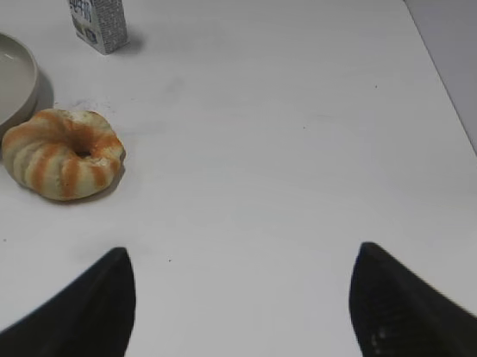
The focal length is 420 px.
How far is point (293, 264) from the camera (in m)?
0.378
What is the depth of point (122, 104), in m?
0.507
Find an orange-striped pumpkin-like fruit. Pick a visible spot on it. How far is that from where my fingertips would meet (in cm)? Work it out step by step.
Where the fingertips would meet: pixel (246, 280), depth ~ 12.1 cm
Orange-striped pumpkin-like fruit: pixel (62, 153), depth ~ 40.0 cm
Forward = object depth - fingertip depth = 40.0 - 12.1 = 27.9 cm
Right of the fingertips ~ -17.5 cm
Down from the fingertips ~ -6.1 cm
Distance = sqrt(forward**2 + right**2 + down**2) = sqrt(27.9**2 + (-17.5)**2 + (-6.1)**2) = 33.5 cm
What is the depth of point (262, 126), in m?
0.487
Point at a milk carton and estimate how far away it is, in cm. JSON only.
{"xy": [98, 23], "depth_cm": 52.3}
